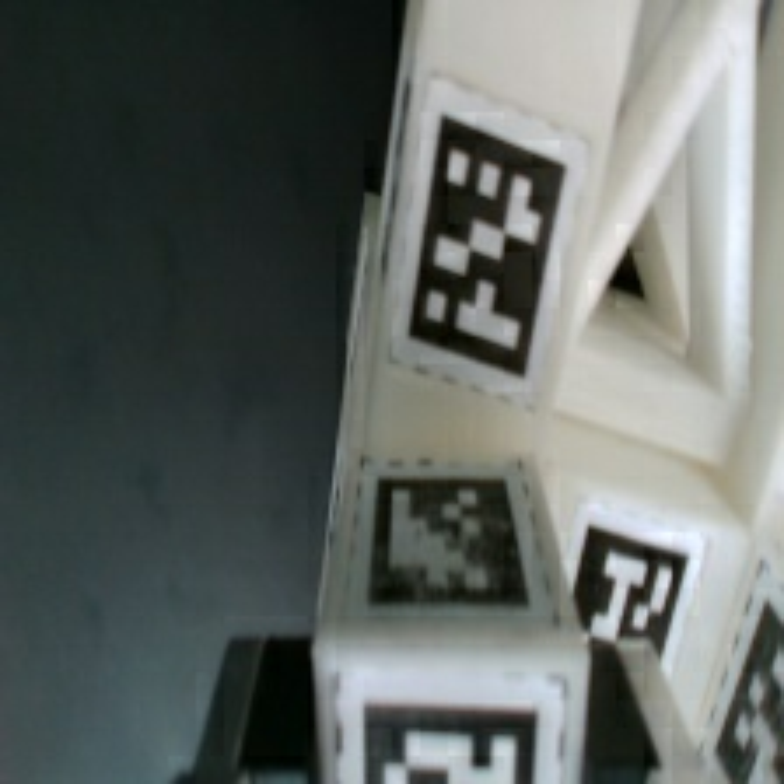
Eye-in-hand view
Q1. What's the range from the camera to the black-and-white square tag near (491, 208)? Round it. Reply in plain English.
A1. The distance between the lens and the black-and-white square tag near (491, 208) is 4 inches.

Q2. How wide must the gripper open to fit around the black-and-white square tag near (491, 208)? Round it. Reply in plain English.
A2. To fit around the black-and-white square tag near (491, 208), the fingers should spread 1 inch.

